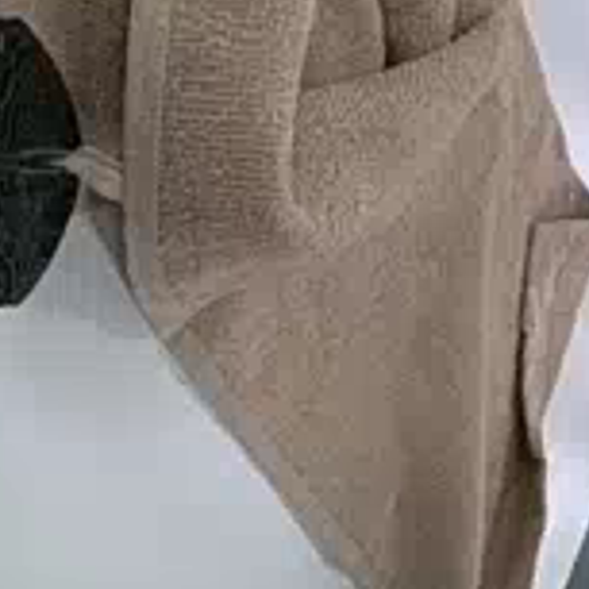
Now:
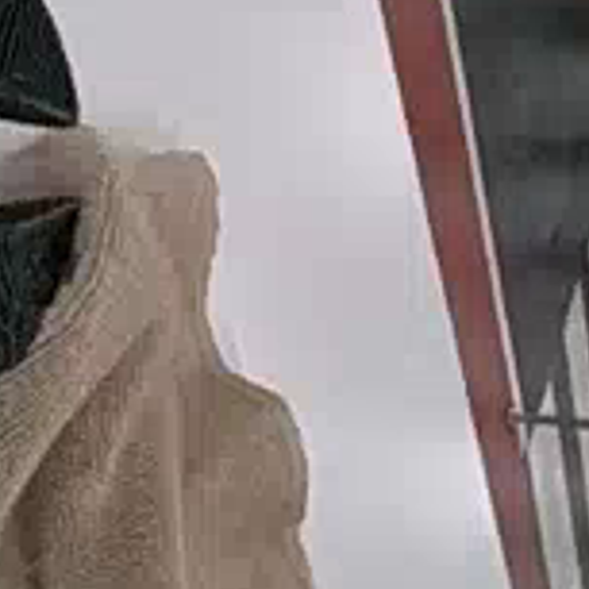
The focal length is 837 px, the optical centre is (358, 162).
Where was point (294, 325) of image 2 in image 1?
out of view
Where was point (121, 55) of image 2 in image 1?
out of view
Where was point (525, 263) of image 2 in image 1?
out of view
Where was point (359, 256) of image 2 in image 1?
out of view
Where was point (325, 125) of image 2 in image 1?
out of view
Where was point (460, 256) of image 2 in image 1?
out of view
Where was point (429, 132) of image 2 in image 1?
out of view
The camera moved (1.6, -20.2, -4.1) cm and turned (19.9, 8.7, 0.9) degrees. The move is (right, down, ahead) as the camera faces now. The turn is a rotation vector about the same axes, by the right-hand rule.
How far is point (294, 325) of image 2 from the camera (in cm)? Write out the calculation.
Match in image 1: out of view, so can't triangulate
Depth ~ 44.2 cm
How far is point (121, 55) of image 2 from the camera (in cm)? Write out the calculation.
Match in image 1: out of view, so can't triangulate
Depth ~ 33.0 cm
